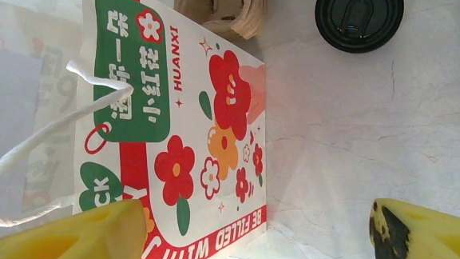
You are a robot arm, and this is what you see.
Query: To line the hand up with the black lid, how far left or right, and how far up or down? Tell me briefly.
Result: Approximately 11.8 cm right and 1.2 cm up.
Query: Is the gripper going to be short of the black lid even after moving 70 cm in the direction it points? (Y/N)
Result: N.
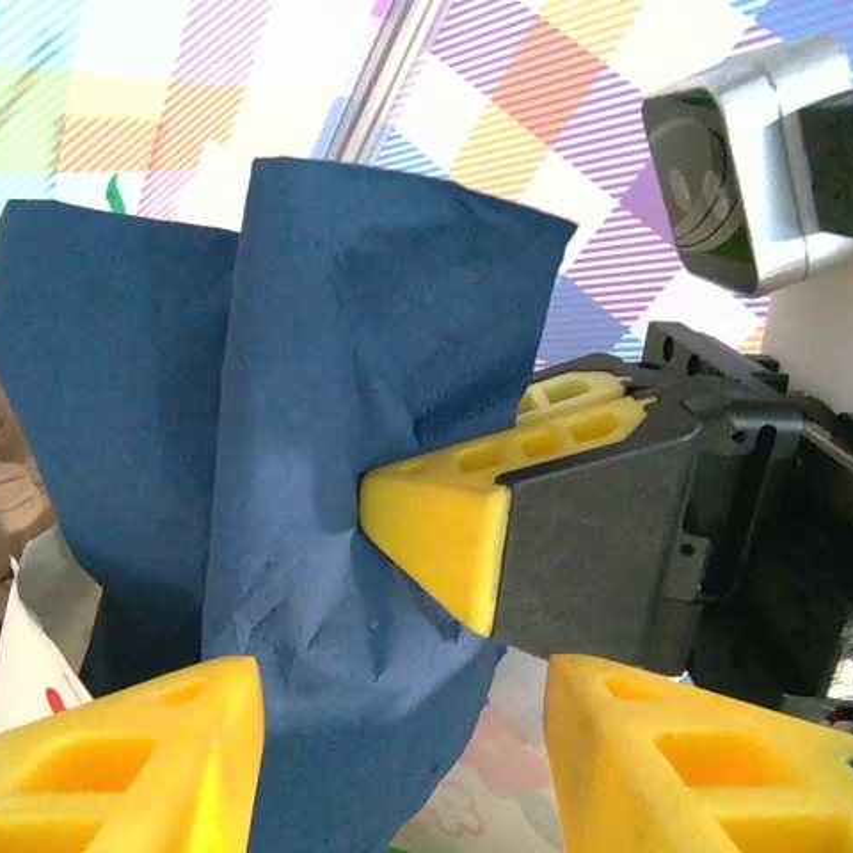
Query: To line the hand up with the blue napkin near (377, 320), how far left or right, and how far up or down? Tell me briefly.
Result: Approximately 0.5 cm left and 3.0 cm up.
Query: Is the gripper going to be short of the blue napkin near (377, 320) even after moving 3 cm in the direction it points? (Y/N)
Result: Y.
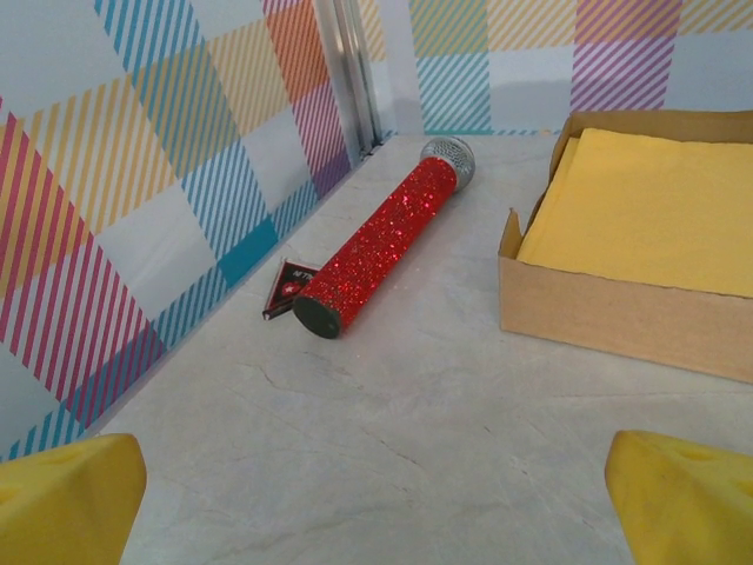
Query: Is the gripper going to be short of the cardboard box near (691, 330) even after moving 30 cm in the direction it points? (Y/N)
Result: N.
